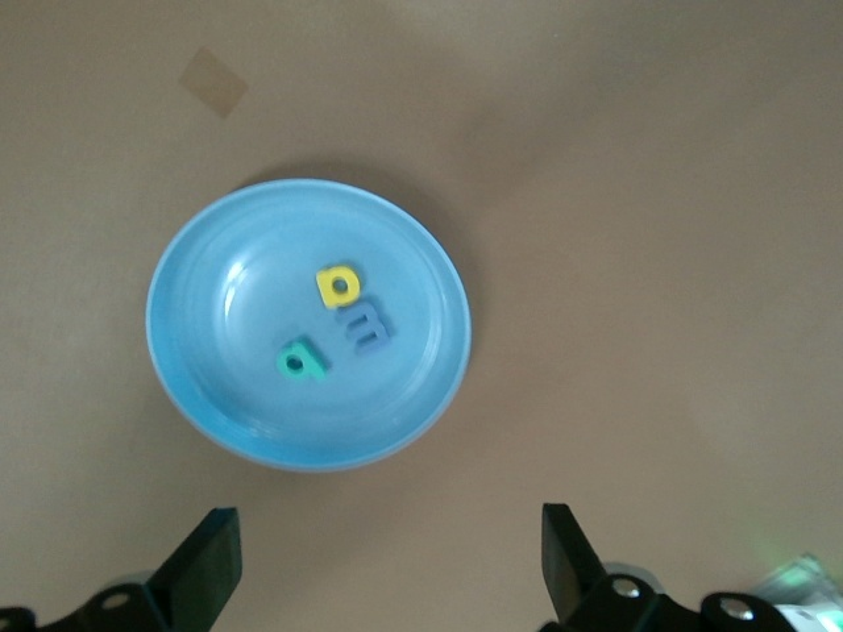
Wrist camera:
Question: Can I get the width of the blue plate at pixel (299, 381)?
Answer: ~0.197 m

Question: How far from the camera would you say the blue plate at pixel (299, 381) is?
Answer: ~0.351 m

